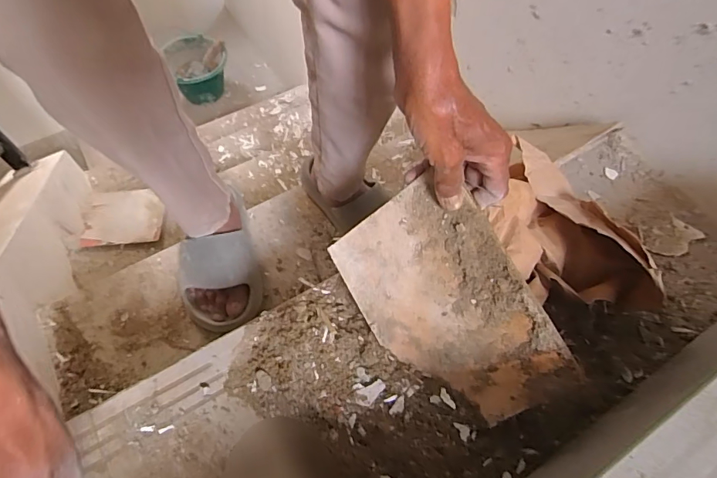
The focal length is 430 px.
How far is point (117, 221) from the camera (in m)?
0.964
